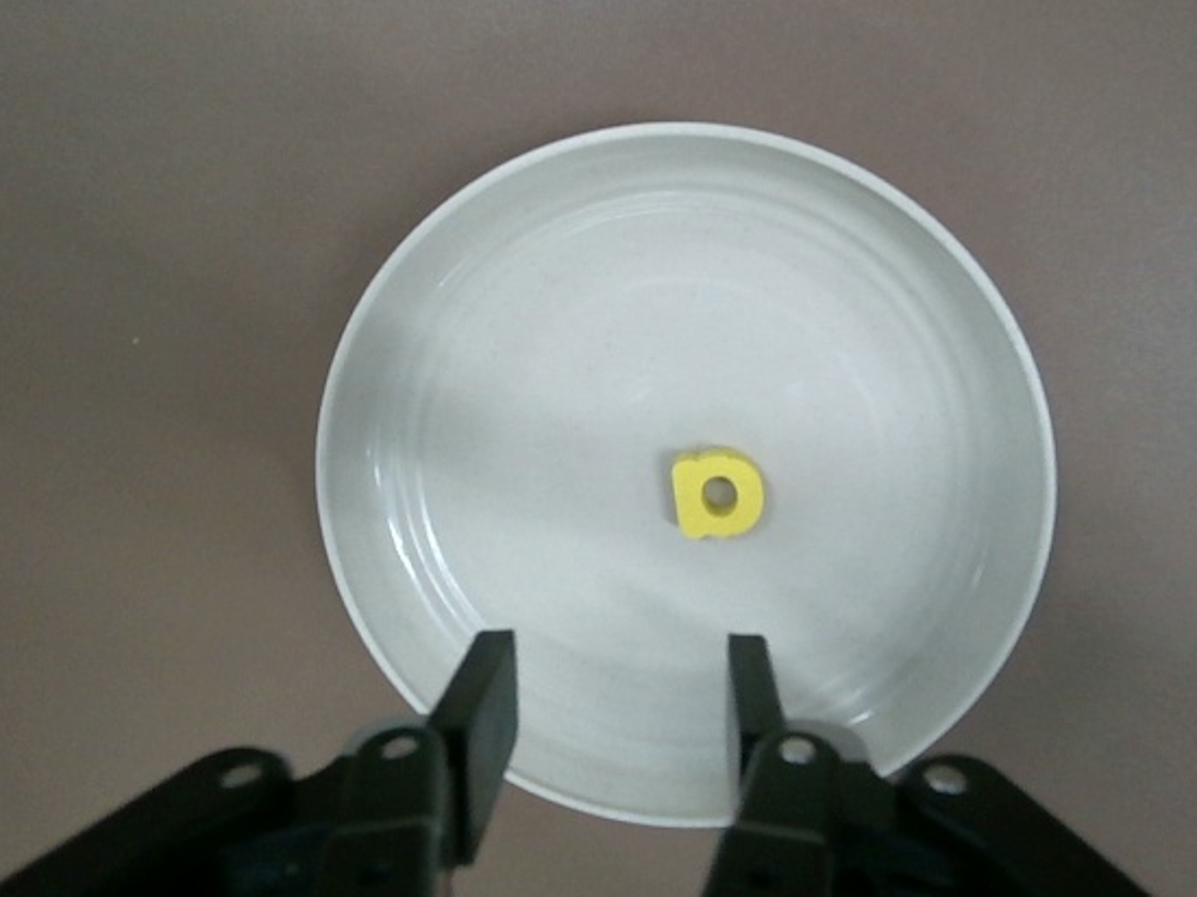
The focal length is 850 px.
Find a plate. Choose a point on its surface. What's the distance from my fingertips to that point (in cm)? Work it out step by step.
Where the fingertips would meet: pixel (624, 684), depth ≈ 16.4 cm
Plate: pixel (643, 297), depth ≈ 23.5 cm
Forward = object depth - fingertip depth = 23.5 - 16.4 = 7.1 cm
Right of the fingertips ≈ 0.0 cm
Down from the fingertips ≈ -8.2 cm
Straight-line distance = √(forward² + right² + down²) = √(7.1² + 0.0² + (-8.2)²) = 10.8 cm
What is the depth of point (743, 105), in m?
0.227
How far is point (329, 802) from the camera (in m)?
0.113
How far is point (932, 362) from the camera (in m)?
0.228
